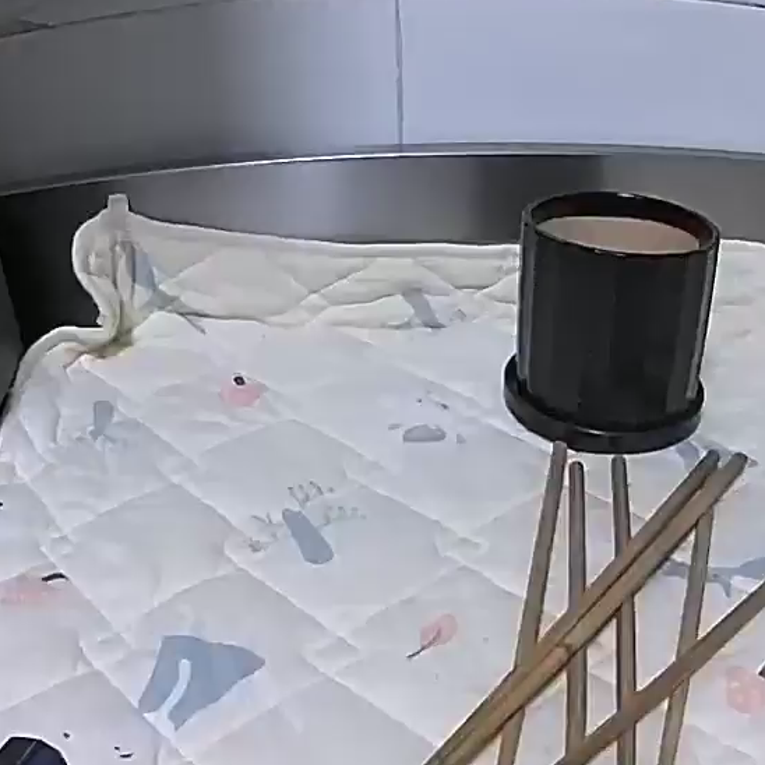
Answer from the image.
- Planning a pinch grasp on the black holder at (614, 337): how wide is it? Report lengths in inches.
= 3.8
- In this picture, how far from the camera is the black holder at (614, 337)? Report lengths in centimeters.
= 41.1
